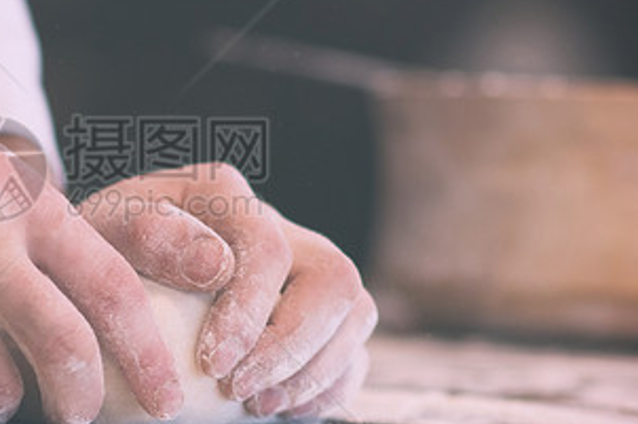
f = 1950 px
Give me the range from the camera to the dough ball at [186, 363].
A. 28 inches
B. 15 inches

A

